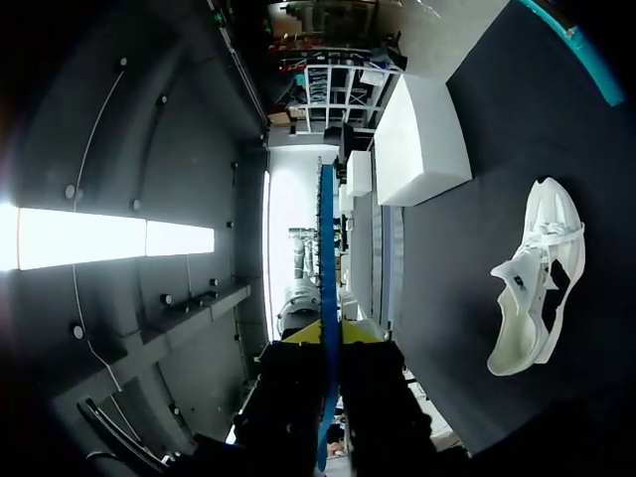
- How much depth separates point (452, 149) from point (386, 94)? (Unit: feet)
- That's about 8.3 ft.
- Relative to the camera, is point (249, 207) farther off than point (210, 349)? (Y/N)
- Y
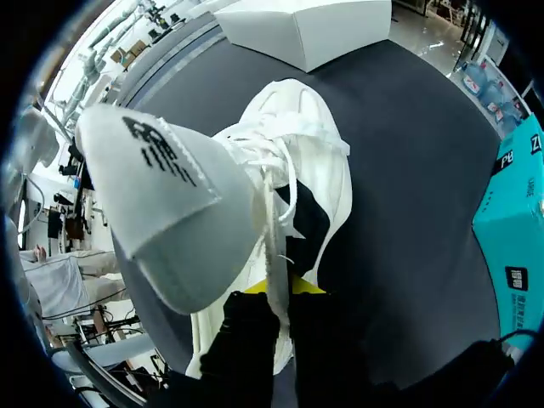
- Relative to the camera, is point (416, 263) farther off than point (396, 130)? (Y/N)
- N
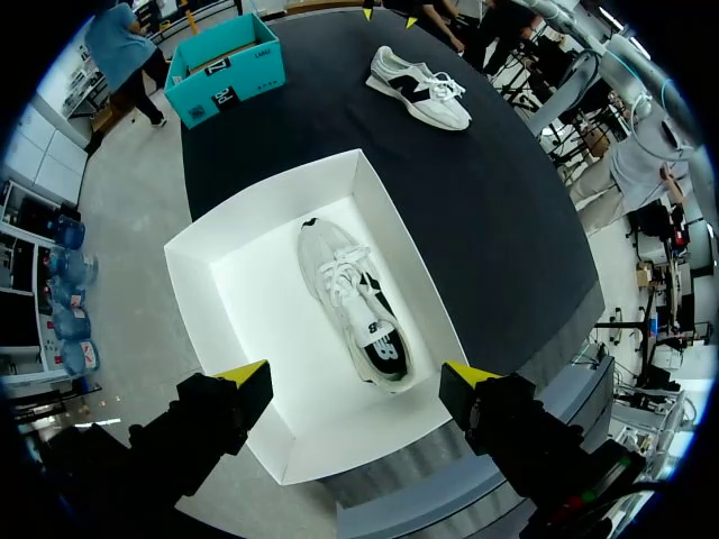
- Relative to the camera, is point (229, 262) farther off than the boxed shoe at pixel (354, 302)? (Y/N)
- Y
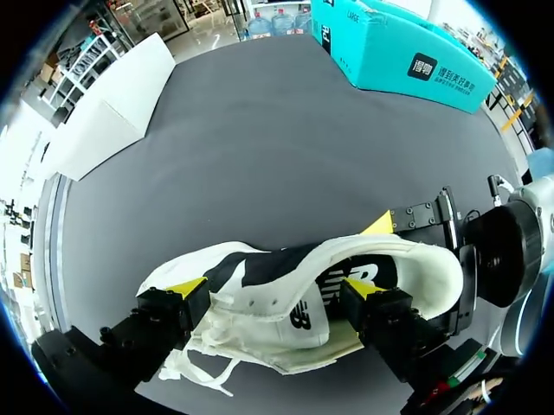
- Relative to the camera, is point (419, 162) farther off than the shoe at pixel (286, 327)? (Y/N)
- Y
